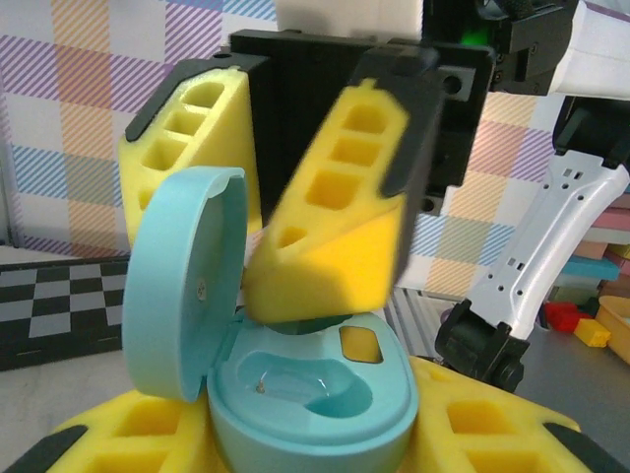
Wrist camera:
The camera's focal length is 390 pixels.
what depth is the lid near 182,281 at 52 millimetres
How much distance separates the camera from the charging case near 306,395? 70 millimetres
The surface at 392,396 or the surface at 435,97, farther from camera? The surface at 435,97
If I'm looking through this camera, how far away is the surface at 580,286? 768 millimetres
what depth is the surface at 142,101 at 647 millimetres
